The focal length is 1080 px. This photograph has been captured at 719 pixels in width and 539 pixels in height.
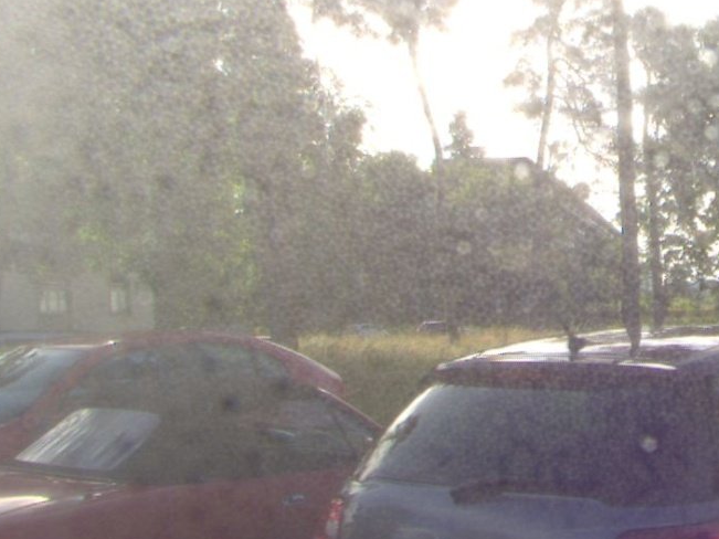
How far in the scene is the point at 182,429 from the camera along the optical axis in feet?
16.7

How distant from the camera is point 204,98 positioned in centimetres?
1642

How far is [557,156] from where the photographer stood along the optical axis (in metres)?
59.4

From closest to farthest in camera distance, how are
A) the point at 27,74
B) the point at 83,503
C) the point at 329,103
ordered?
the point at 83,503 < the point at 27,74 < the point at 329,103

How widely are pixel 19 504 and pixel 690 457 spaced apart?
280 centimetres

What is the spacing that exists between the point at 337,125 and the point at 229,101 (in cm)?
160

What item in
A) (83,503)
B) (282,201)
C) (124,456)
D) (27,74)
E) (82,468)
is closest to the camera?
(83,503)

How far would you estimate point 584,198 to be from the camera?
60.8 meters

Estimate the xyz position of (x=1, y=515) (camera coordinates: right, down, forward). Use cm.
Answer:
(-132, 91, 453)

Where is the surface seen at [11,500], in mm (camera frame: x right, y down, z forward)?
(-1318, 885, 4643)

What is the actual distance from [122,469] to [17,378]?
2647 millimetres

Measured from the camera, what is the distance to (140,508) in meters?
4.67

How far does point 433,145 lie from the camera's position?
45.4 meters

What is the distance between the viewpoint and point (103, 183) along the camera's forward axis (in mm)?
15298

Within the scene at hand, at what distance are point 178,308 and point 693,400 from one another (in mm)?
28543

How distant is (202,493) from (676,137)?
160 ft

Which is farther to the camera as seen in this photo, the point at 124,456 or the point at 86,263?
the point at 86,263

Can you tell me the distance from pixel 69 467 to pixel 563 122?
58816 mm

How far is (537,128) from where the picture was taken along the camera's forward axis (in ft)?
205

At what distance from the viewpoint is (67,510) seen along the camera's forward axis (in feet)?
14.9

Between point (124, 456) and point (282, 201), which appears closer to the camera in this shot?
point (124, 456)

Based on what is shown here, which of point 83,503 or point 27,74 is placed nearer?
point 83,503

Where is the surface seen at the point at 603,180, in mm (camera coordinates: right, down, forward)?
(13059, -4683, 57433)
